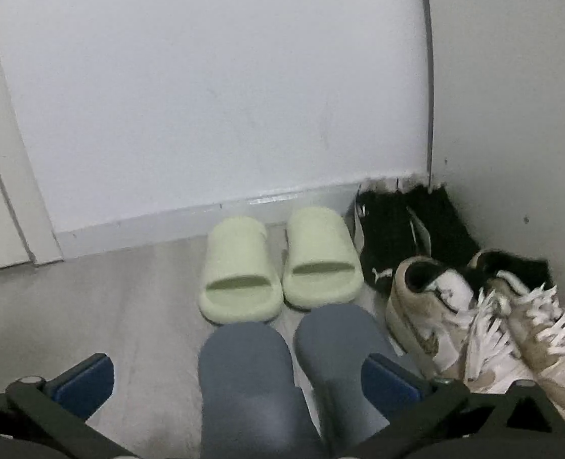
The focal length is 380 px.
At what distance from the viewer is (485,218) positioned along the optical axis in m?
0.54

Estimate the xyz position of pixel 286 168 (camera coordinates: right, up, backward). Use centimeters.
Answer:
(0.7, 11.0, -66.9)

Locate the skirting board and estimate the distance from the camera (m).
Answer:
(187, 217), 0.672 m

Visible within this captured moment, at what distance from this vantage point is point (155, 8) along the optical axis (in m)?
0.50

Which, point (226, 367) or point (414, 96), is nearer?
point (226, 367)

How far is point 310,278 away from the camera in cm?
51.6

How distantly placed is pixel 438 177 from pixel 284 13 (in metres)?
0.40

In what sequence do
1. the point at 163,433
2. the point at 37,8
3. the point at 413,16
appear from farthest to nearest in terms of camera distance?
the point at 413,16, the point at 37,8, the point at 163,433

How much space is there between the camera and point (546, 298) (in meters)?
0.34

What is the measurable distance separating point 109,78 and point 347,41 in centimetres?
39.9

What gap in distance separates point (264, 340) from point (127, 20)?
52.1 centimetres

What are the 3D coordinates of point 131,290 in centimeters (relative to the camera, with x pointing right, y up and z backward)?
(-24.3, -9.7, -57.0)

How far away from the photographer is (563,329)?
321mm

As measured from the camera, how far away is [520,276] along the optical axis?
0.40 m

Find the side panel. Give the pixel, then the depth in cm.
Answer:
(541, 103), 37.4 cm

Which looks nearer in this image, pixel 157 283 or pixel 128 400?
pixel 128 400

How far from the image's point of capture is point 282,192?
0.69 meters

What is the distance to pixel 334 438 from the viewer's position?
0.29m

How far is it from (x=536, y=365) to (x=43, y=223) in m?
0.81
